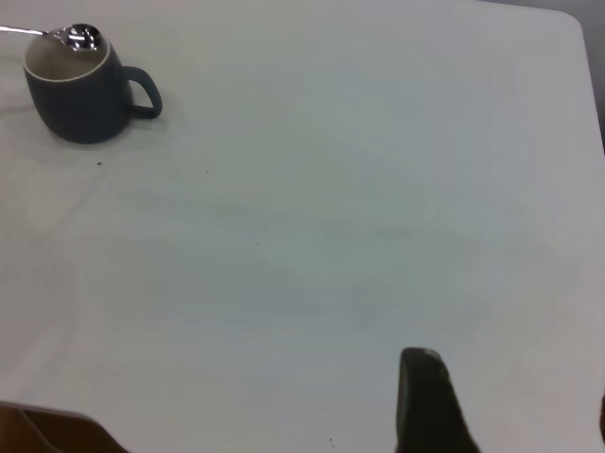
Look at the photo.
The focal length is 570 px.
### In this photo, does the grey cup at (79, 95) lie less than 42 in from the point the shot was taken from? Return a boolean.
true

### Let me know the depth of the spot at pixel (60, 210).
I'd estimate 21.6 in.

### How far away from the viewer does the spot at pixel (229, 305) sit?
Its depth is about 19.7 in.

